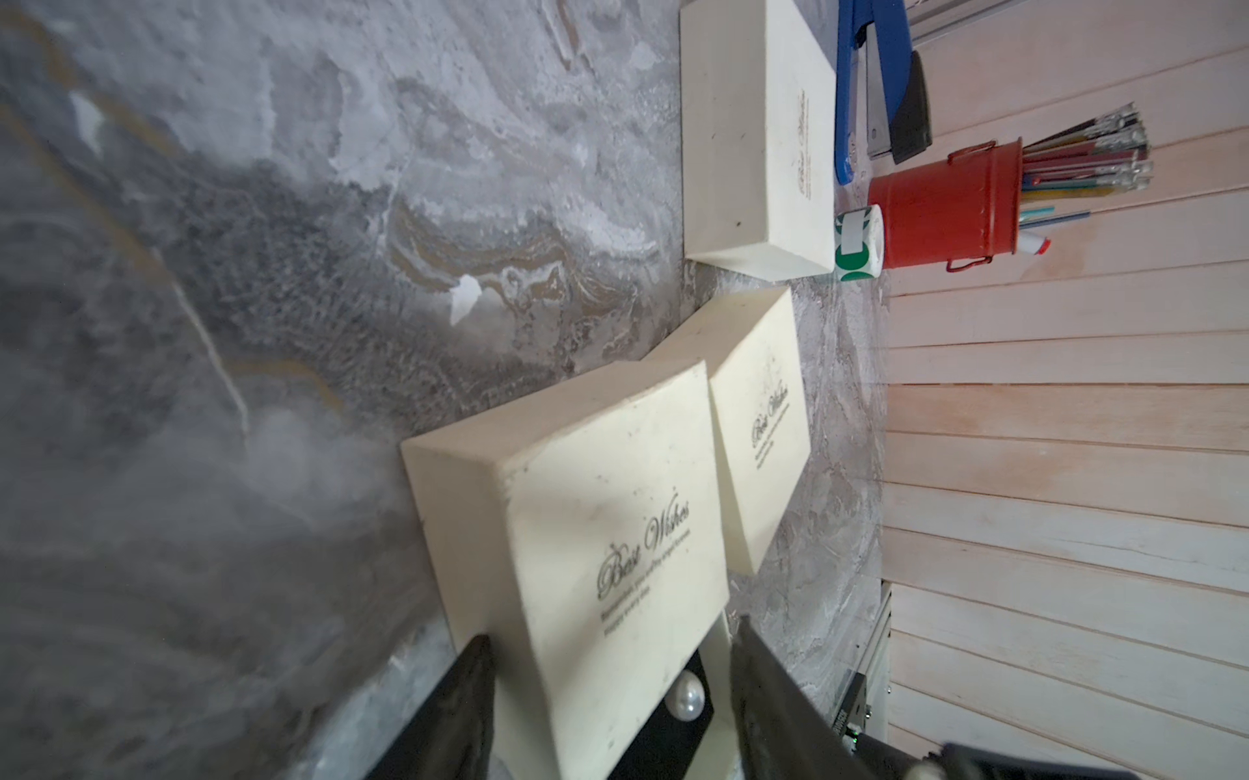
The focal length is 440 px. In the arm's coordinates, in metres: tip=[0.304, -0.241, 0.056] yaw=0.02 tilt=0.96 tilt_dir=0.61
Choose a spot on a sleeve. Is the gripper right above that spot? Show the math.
Sleeve: pixel (587, 540)
Where the gripper would land: (603, 641)
Offset right in the image ~ -0.006 m
Offset up in the image ~ 0.022 m
Image right, in the arm's axes = (cos(yaw), sin(yaw)) = (cos(0.02), sin(0.02)) = (1.000, 0.020)
Image up, in the arm's axes = (-sin(yaw), cos(yaw)) = (-0.020, 1.000)
Move = offset right * image right + offset up * image up = -0.006 * (1.000, 0.020) + 0.022 * (-0.020, 1.000) = (-0.006, 0.022) m
Target = tip + move = (0.304, -0.241) + (-0.006, 0.022) = (0.298, -0.219) m
Length of the move = sqrt((-0.006)**2 + 0.022**2) = 0.023 m
Lined up (within 0.02 m)? 0.023 >= 0.02, so no
